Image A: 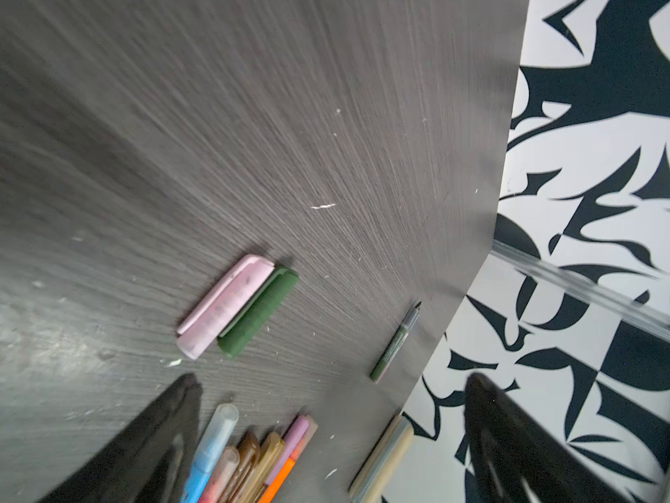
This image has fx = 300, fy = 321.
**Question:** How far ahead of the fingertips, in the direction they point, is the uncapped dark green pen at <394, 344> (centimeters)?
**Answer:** ~24.8 centimeters

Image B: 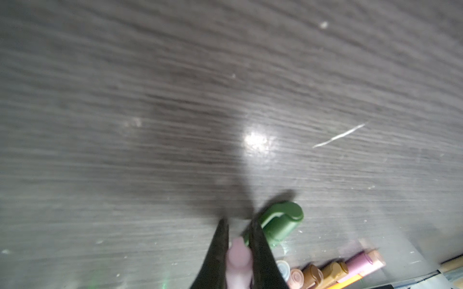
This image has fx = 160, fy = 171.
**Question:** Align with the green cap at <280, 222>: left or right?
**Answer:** right

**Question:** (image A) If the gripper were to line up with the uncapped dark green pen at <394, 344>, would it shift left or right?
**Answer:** right

